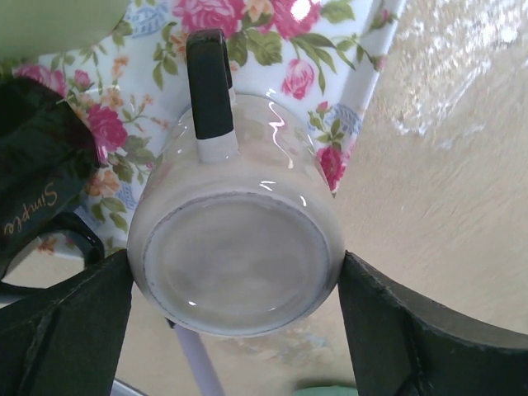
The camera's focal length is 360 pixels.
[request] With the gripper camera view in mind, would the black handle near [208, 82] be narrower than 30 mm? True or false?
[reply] True
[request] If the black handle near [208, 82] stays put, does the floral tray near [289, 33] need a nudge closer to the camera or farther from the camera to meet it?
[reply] Closer
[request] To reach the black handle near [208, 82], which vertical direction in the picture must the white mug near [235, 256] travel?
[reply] Up
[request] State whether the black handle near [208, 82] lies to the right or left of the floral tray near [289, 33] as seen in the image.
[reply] Left
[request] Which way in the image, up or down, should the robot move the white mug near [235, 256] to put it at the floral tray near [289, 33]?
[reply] Up
